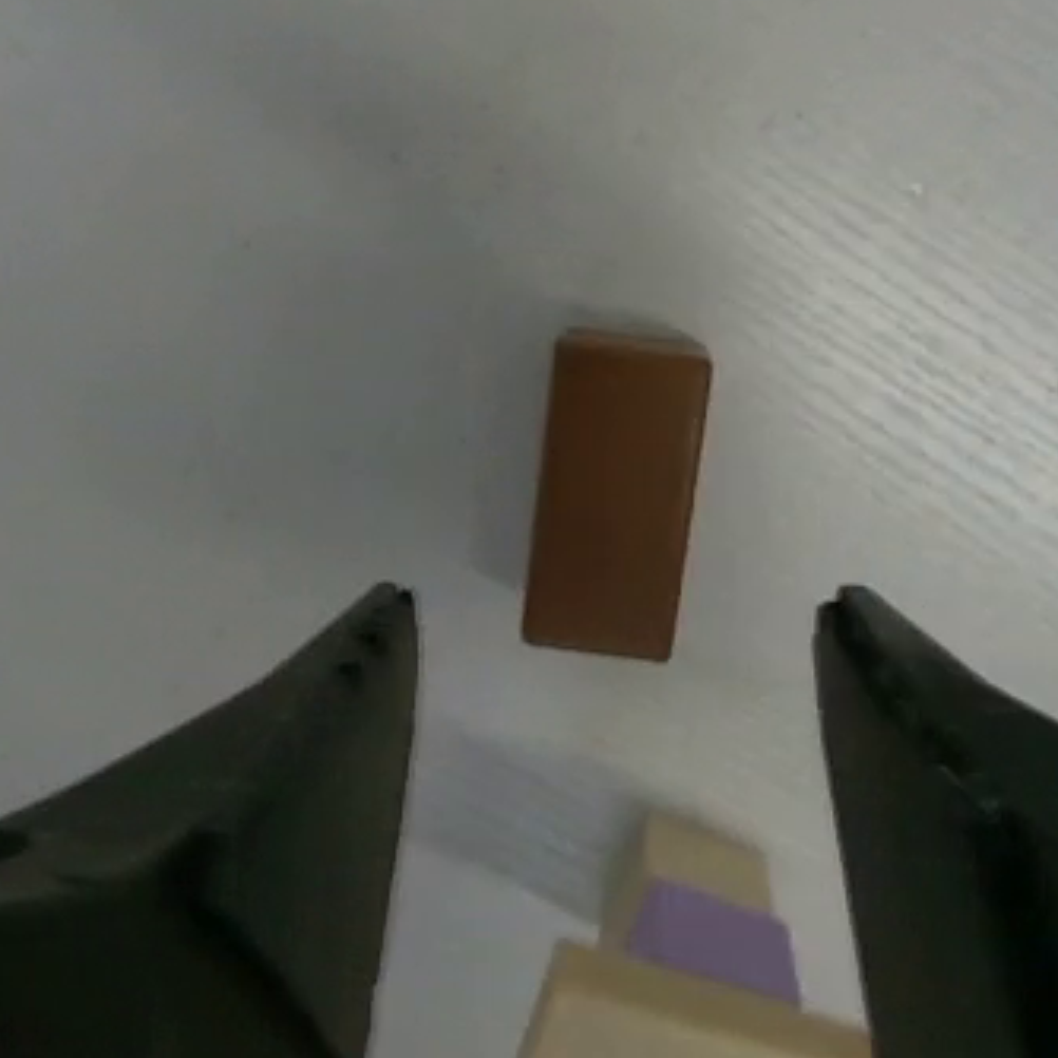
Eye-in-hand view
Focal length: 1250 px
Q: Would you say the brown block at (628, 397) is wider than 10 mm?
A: Yes
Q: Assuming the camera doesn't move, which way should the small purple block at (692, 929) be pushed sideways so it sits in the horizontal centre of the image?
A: left
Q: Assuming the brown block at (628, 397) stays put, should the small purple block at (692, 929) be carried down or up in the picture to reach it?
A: up
